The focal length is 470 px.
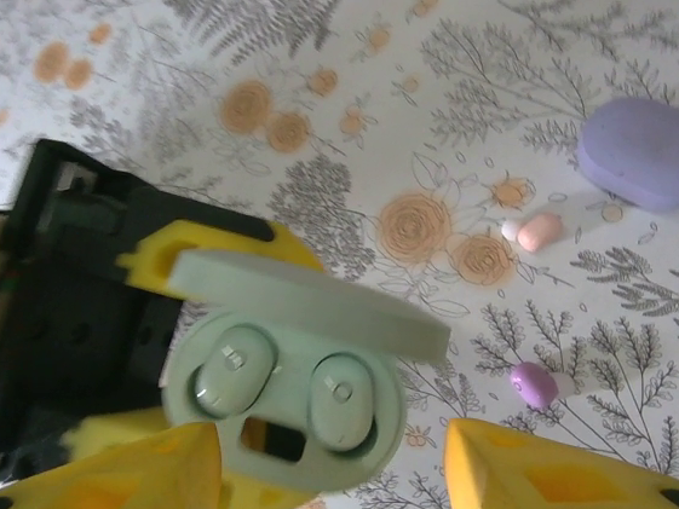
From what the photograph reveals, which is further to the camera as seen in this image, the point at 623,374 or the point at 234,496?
the point at 623,374

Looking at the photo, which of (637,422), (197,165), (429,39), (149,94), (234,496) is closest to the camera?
(234,496)

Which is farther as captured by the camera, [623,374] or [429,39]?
[429,39]

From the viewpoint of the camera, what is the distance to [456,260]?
253 mm

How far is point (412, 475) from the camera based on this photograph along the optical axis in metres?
0.235

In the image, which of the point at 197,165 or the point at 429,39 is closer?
the point at 429,39

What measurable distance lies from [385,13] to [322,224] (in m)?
0.143

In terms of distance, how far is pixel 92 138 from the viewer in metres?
0.367

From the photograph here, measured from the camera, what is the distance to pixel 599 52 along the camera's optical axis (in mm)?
254

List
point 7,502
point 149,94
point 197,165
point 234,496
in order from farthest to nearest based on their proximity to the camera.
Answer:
point 149,94, point 197,165, point 234,496, point 7,502

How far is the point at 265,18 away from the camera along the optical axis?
336mm

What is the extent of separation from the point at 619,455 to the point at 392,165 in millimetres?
183

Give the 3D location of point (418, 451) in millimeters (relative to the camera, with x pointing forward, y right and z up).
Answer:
(237, 40, -99)

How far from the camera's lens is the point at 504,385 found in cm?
23.1

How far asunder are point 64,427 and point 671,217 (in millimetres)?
258

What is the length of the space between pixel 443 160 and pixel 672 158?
4.18 inches

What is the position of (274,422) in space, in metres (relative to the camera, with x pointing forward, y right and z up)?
(0.109, -0.015, -0.039)

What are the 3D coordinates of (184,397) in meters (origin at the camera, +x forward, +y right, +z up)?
(0.112, -0.037, -0.034)

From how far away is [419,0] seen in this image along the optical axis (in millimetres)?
298

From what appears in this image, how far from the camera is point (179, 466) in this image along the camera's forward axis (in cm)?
7.2

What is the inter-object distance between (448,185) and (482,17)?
0.106 meters

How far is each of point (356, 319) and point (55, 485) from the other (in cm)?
5.1

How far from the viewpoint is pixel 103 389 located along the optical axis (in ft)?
0.464
